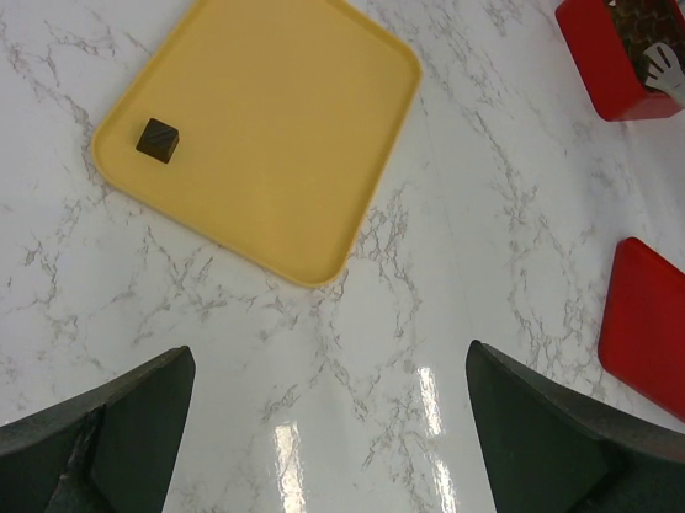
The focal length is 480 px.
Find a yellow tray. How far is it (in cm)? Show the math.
Position in the image: (285, 95)
Edges: (154, 55), (380, 174)
Size in pixels = √((380 − 154)² + (174 − 55)²) = 255 px
True size ≈ 22.3 cm
Distance from the camera = focal length × true size ÷ size in pixels = 480 × 22.3 ÷ 255 = 42.0 cm
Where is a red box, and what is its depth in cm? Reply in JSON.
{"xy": [619, 97], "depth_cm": 61.4}
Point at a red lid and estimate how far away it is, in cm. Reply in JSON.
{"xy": [660, 326], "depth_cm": 57.6}
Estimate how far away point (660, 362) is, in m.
0.56
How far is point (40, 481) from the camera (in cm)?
7.5
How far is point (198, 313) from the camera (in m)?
0.37
